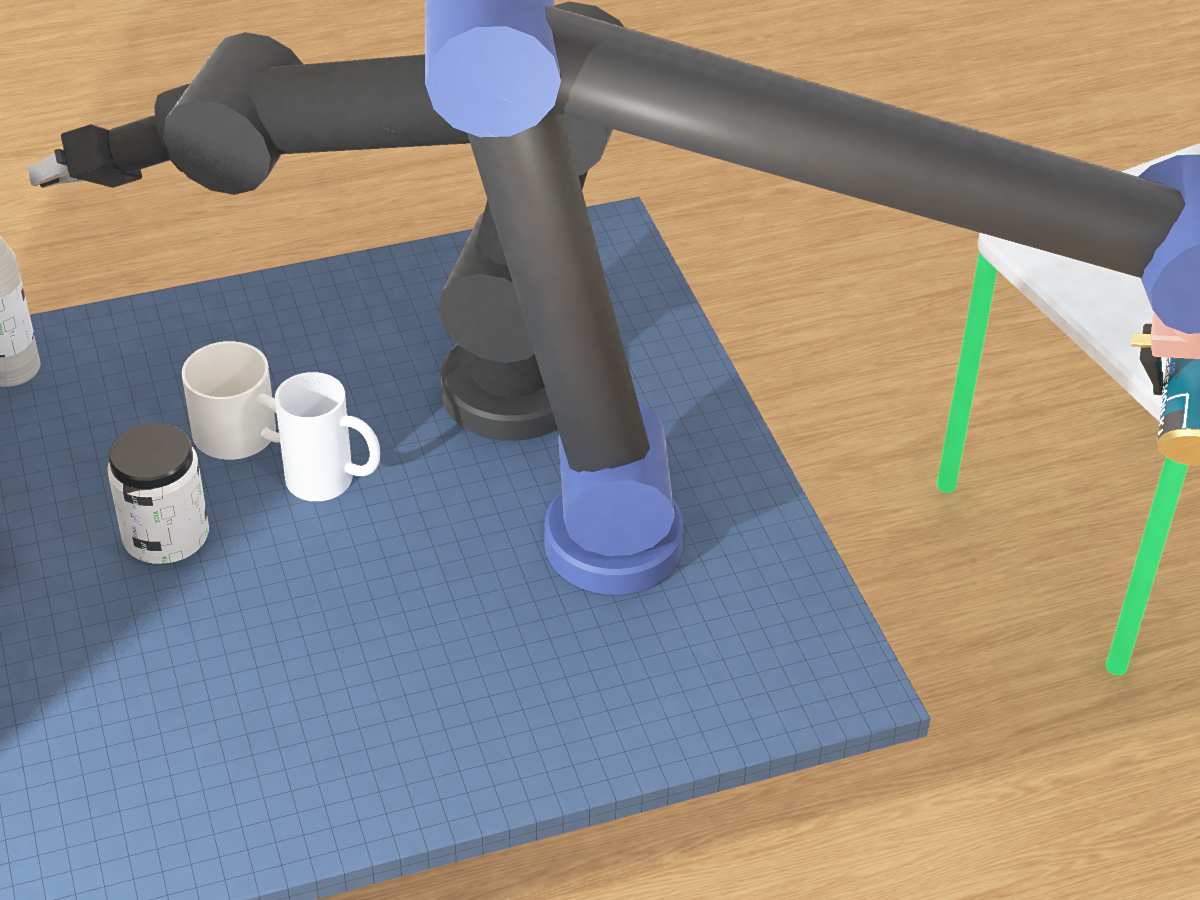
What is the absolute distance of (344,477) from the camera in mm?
2037

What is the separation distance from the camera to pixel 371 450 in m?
1.998

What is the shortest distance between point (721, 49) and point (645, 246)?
1.541m

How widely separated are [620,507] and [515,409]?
0.240 metres

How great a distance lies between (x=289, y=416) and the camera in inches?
77.35

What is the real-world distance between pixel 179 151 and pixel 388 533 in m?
0.421

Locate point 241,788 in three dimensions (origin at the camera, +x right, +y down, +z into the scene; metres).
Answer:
(-0.306, 0.289, 1.795)

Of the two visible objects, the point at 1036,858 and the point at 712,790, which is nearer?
the point at 712,790

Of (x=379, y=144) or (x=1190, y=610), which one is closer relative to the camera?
(x=379, y=144)

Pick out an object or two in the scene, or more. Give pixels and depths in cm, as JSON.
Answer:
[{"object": "mug", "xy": [235, 415], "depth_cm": 203.7}]

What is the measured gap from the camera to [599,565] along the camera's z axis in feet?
6.355

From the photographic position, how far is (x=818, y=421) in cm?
308.9

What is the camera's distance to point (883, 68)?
3.739 metres

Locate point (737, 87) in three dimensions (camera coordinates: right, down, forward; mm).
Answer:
(104, -275, 1594)

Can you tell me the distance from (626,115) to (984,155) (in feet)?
0.925

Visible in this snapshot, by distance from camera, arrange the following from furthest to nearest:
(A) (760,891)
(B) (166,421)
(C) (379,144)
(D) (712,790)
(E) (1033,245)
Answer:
1. (A) (760,891)
2. (B) (166,421)
3. (C) (379,144)
4. (D) (712,790)
5. (E) (1033,245)

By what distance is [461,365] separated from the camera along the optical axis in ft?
6.984

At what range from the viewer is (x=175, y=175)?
137.23 inches
